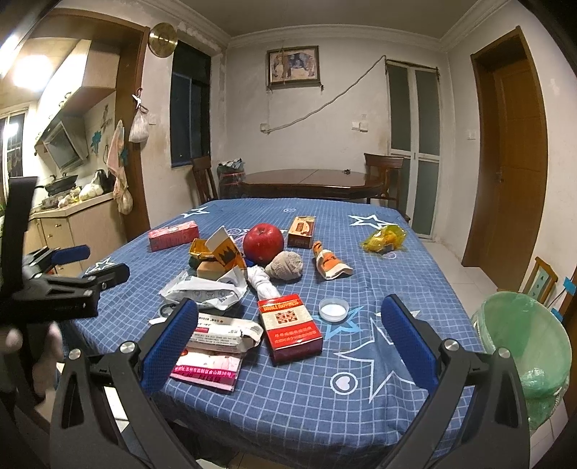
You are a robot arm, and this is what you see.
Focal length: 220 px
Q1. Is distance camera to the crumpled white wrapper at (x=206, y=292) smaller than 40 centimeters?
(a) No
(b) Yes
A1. (b)

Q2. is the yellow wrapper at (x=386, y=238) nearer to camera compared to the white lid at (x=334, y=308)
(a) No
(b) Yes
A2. (a)

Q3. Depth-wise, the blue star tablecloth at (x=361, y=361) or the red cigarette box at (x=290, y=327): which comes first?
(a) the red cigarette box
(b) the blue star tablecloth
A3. (b)

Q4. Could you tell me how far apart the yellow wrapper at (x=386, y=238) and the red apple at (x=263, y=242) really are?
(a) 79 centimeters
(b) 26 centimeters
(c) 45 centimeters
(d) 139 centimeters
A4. (b)

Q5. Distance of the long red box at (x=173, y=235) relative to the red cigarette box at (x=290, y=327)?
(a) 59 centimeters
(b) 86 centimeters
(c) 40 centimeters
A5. (c)

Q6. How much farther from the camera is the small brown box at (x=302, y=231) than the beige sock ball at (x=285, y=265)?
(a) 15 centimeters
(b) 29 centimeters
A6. (a)

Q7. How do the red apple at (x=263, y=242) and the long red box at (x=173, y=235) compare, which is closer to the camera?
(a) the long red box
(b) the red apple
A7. (b)

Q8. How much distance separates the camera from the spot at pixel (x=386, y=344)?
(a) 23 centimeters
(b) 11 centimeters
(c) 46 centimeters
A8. (a)

